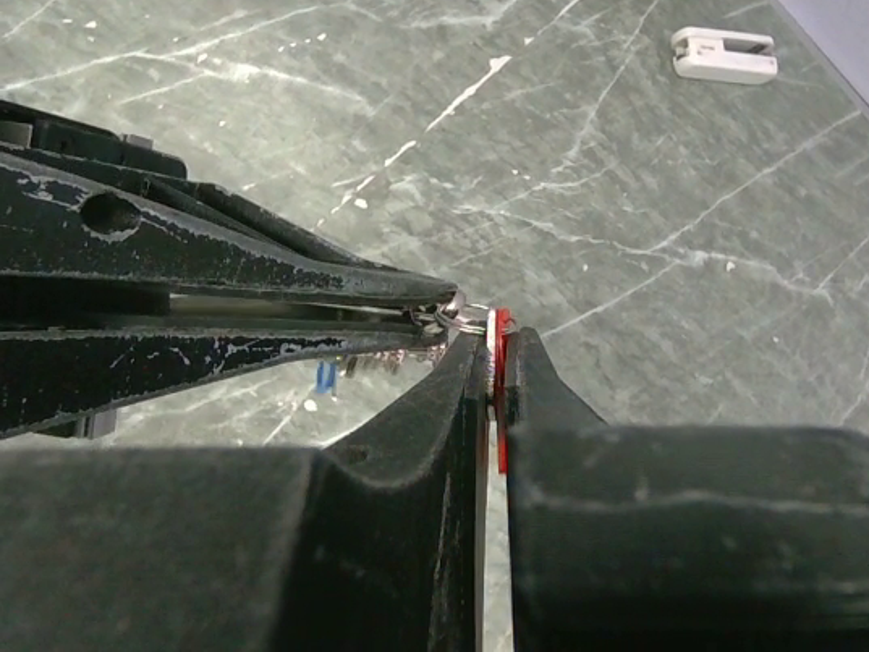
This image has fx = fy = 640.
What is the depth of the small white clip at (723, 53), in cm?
56.0
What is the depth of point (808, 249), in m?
0.591
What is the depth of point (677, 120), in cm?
56.6
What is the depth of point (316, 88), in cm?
45.5
